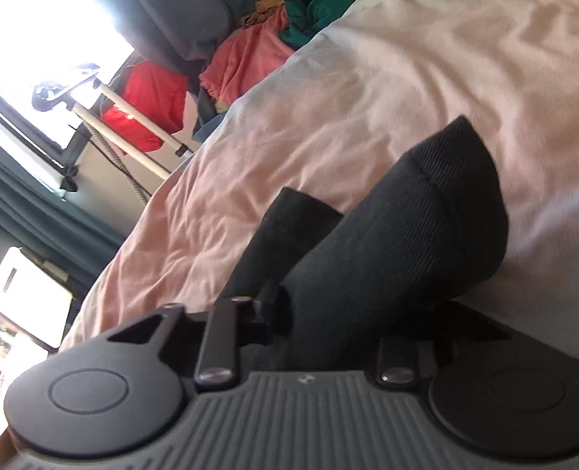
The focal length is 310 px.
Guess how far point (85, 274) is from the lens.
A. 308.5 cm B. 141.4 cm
B
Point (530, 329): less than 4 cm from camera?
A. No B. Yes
A
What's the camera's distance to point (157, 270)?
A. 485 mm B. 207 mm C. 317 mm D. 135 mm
C
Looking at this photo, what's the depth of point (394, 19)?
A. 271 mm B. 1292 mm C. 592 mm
A
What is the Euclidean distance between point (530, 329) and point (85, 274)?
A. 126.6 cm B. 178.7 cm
B
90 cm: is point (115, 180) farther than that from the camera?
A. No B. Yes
B
